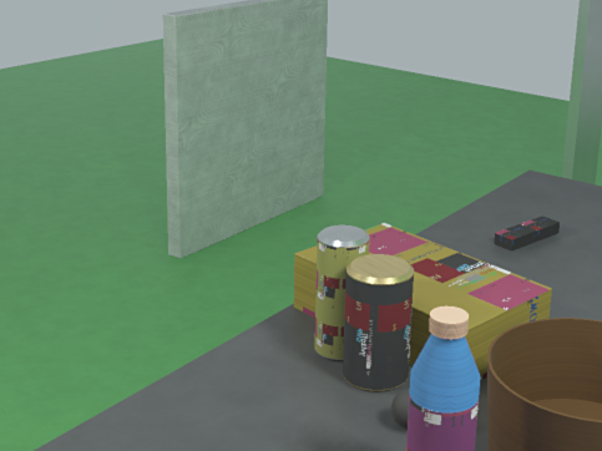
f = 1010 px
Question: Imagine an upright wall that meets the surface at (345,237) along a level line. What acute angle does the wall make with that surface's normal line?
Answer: Approx. 2 degrees.

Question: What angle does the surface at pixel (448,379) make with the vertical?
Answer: Approx. 23 degrees.

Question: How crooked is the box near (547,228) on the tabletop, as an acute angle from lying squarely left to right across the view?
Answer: Approx. 39 degrees.

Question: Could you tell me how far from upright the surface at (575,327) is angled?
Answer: Approx. 4 degrees.

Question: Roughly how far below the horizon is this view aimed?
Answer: Approx. 22 degrees.

